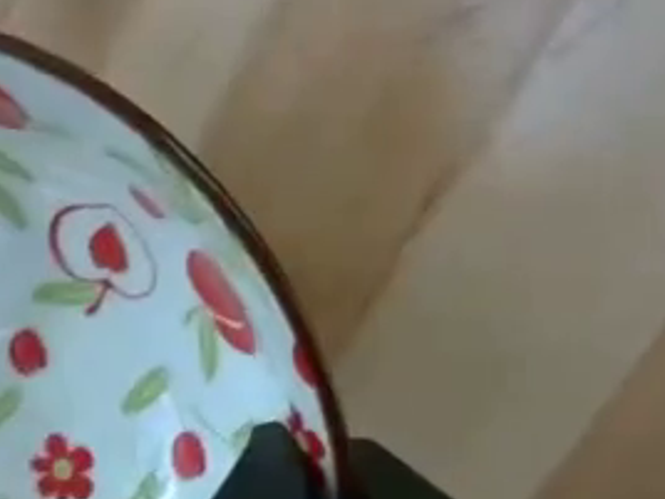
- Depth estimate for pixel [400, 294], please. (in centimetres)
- 15.1cm.
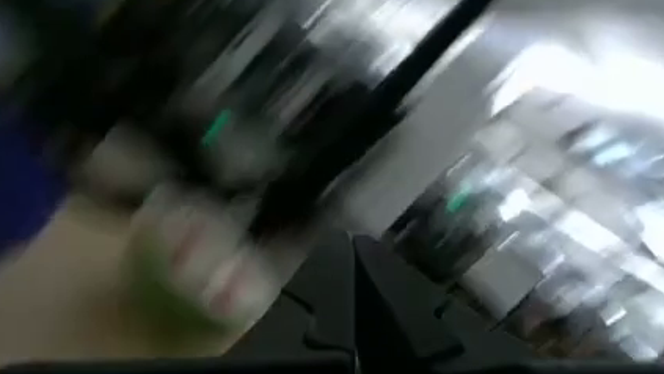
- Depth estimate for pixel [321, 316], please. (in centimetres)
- 7.0cm.
